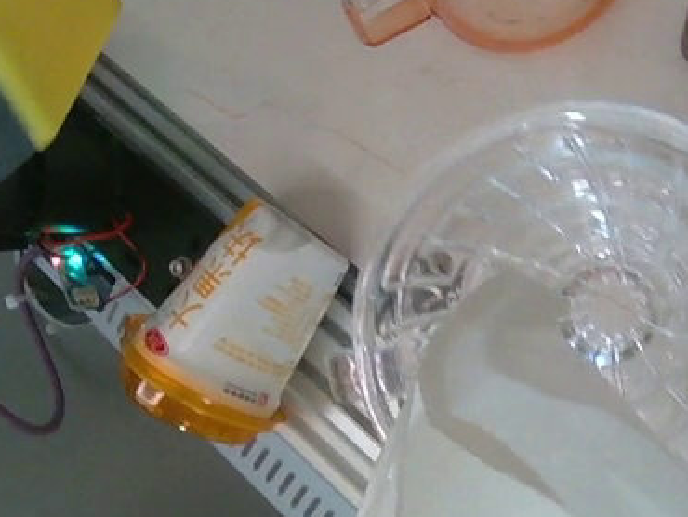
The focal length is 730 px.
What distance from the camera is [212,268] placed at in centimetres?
36.1

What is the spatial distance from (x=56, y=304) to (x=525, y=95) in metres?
0.347

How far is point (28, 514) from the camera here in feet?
1.798

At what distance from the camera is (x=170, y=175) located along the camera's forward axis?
45.7 centimetres

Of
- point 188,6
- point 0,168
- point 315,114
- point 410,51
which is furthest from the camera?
point 188,6

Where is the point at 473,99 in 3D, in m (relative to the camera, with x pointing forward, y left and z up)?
(0.363, -0.064, 0.077)

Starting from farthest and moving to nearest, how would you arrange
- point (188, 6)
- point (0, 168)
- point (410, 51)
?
point (188, 6) > point (410, 51) > point (0, 168)

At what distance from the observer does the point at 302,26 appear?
40.9 centimetres

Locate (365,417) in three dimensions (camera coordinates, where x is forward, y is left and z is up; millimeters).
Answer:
(404, -12, -89)

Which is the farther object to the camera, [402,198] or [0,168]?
[402,198]

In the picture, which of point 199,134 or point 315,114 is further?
point 199,134

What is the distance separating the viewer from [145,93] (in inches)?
18.40

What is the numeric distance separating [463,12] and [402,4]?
4.2 cm

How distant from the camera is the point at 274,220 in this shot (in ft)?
1.188

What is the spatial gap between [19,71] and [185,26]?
0.313m

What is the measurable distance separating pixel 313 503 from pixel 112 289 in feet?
0.624

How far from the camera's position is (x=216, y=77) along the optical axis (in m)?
0.439

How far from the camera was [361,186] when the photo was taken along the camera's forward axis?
396 mm

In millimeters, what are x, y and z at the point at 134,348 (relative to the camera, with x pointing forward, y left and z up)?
(352, 99, -43)

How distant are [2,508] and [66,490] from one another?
7.7 cm

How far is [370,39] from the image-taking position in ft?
1.096

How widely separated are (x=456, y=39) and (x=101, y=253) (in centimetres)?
25.4

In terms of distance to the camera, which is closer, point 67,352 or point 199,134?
point 199,134
